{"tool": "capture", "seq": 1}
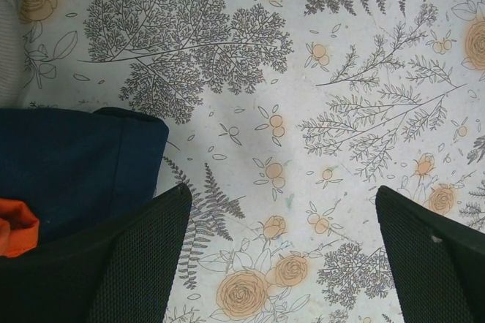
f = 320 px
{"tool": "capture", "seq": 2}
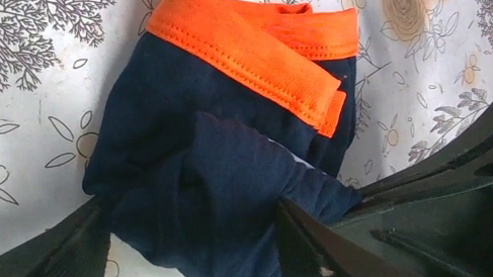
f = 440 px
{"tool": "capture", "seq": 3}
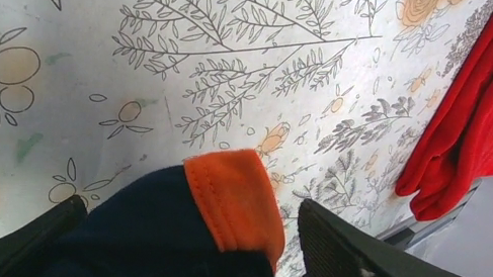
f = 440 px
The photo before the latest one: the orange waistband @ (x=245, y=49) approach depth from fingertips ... 3.9 centimeters
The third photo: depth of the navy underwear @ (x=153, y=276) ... 10.6 centimeters
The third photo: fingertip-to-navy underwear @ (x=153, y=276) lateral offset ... 0.9 centimeters left
